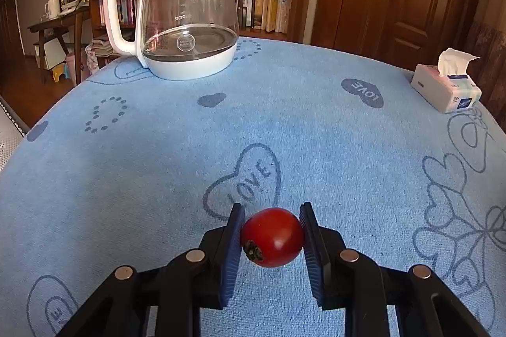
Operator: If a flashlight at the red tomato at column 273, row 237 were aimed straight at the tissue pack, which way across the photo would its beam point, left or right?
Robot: right
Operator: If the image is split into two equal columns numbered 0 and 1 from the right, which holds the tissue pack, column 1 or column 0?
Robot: column 0
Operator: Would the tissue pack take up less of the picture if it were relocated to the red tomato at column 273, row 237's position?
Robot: no
